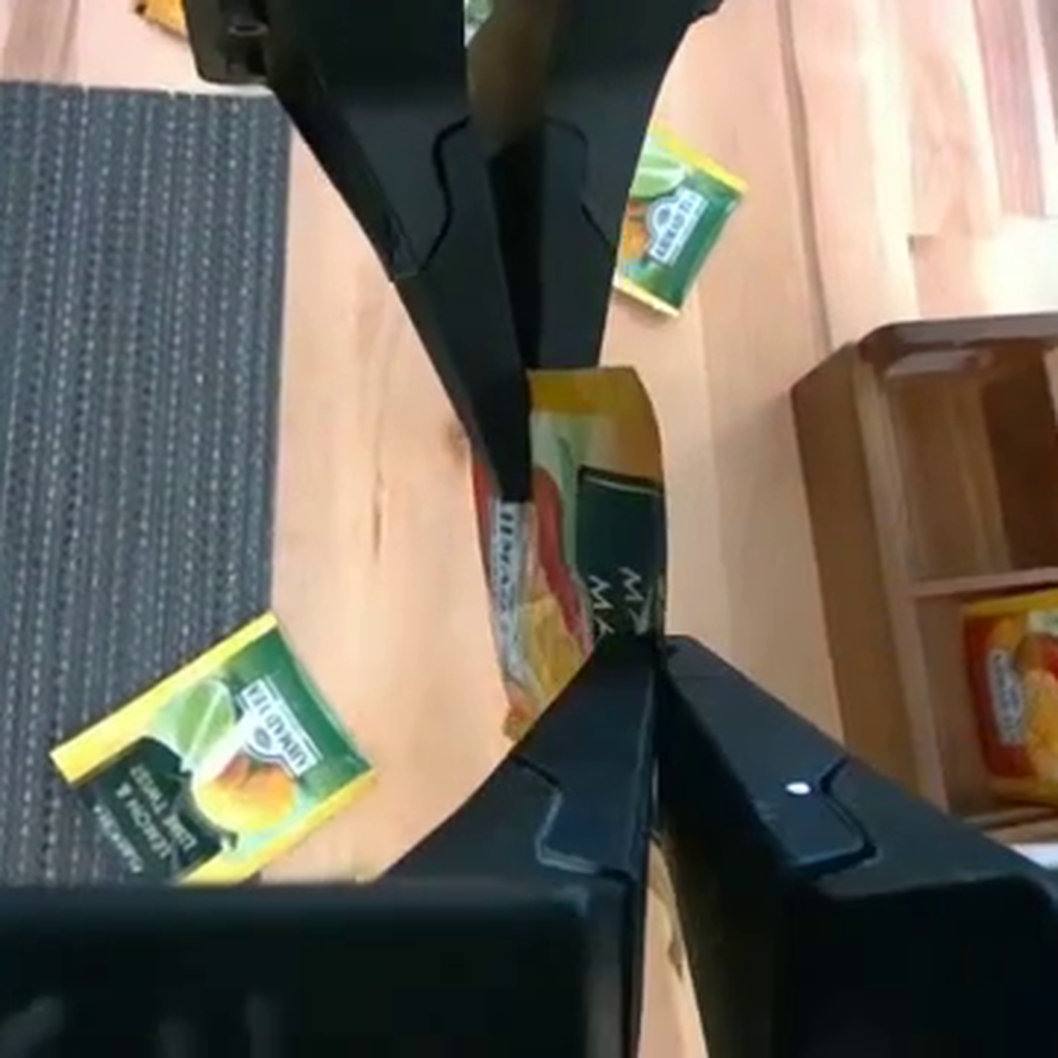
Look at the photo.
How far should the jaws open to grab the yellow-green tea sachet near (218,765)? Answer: Approx. 3.0 in.
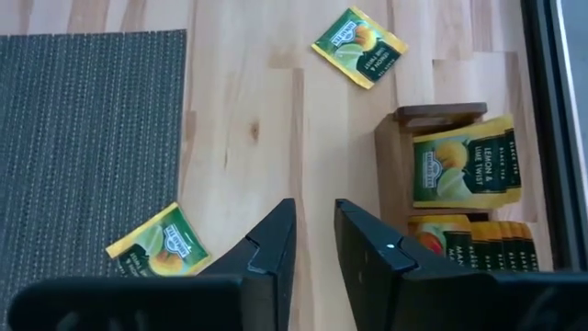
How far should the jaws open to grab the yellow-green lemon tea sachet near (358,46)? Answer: Approx. 2.9 in.
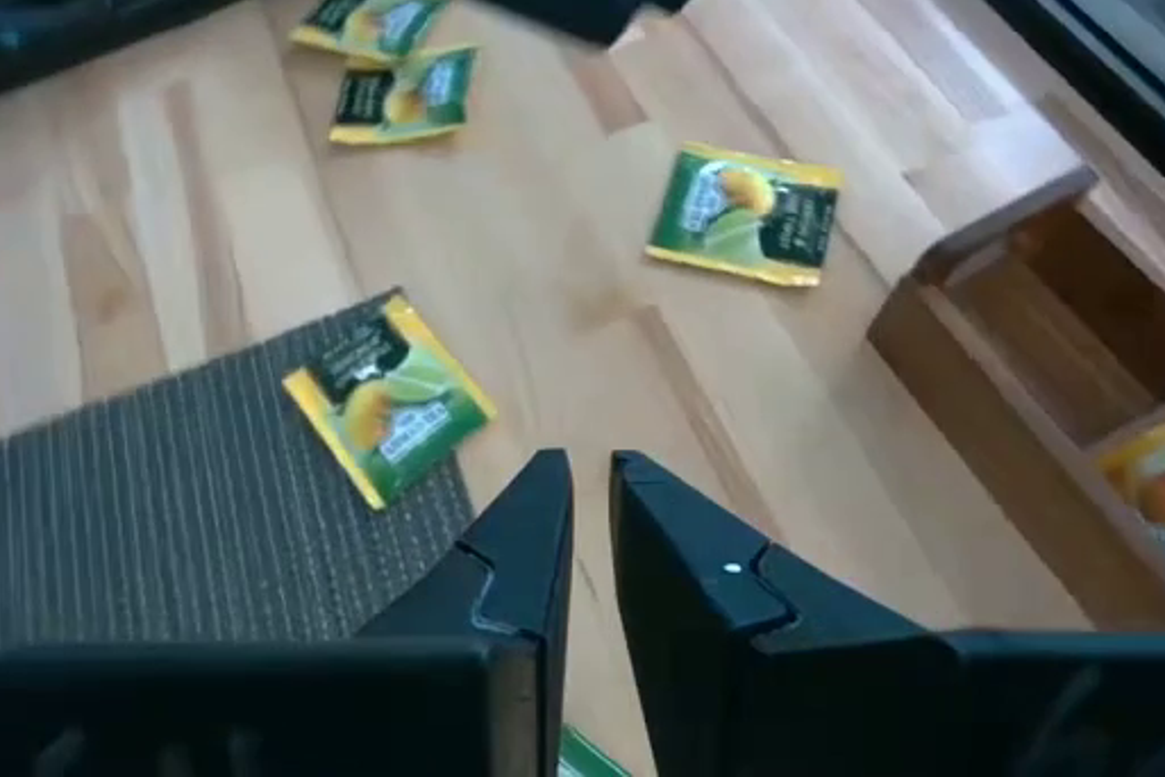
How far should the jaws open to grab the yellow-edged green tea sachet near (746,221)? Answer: Approx. 3.0 in.
